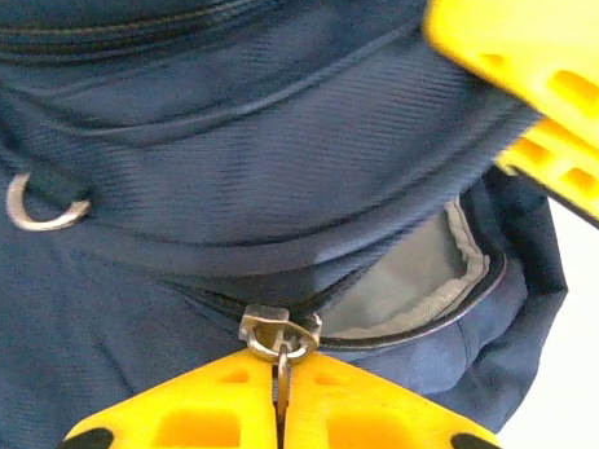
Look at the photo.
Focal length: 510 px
range the surface at (343,152) to the surface at (278,48): 0.9 in
nearer to lens (the surface at (258,408) / the surface at (581,162)): the surface at (258,408)
closer to viewer the surface at (562,197) vs the surface at (343,152): the surface at (343,152)
the surface at (524,426)-the surface at (273,218) closer to camera: the surface at (273,218)
